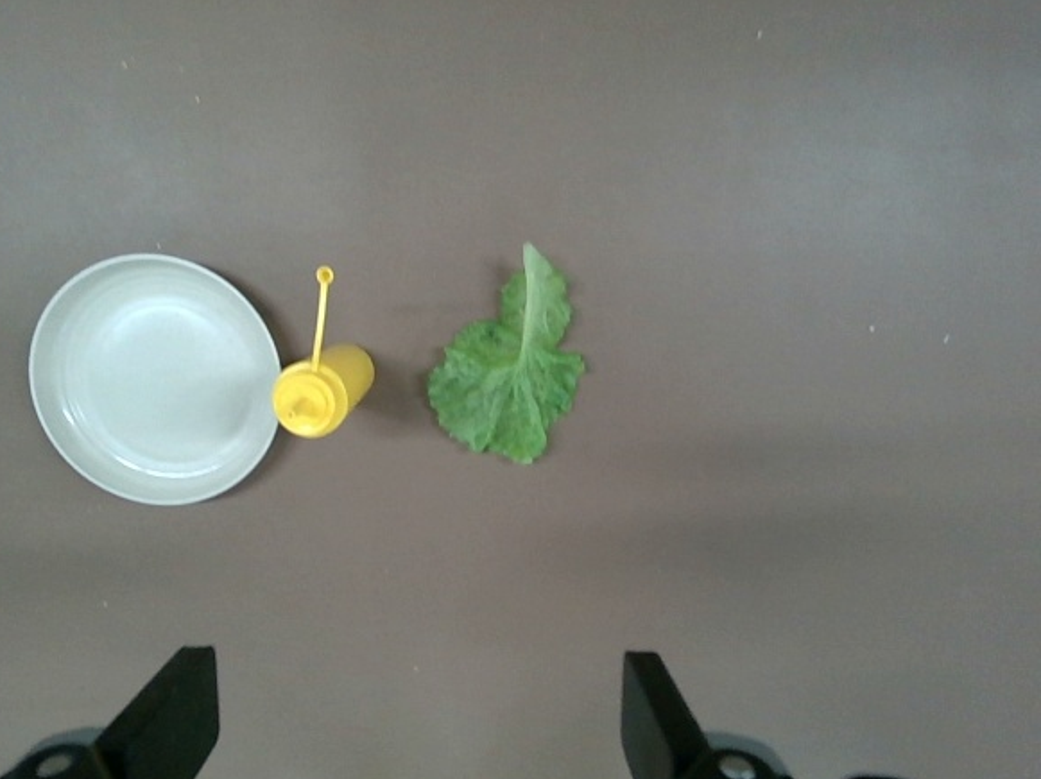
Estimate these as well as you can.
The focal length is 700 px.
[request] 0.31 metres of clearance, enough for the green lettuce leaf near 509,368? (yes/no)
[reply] yes
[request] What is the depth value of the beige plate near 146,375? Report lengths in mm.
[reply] The depth is 559 millimetres.
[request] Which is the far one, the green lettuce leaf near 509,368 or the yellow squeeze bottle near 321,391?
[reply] The green lettuce leaf, it's more distant.
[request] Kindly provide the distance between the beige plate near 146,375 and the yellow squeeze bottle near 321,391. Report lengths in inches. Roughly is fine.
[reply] Around 9 inches, point to point.
